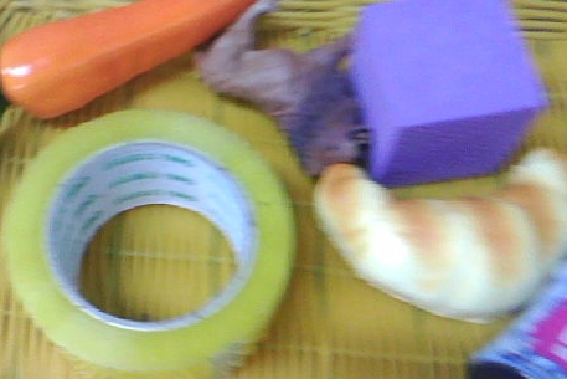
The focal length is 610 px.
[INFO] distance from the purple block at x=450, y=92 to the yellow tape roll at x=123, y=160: 13.8 centimetres
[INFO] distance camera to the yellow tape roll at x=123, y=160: 25.8 centimetres
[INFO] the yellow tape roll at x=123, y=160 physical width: 11.6 centimetres
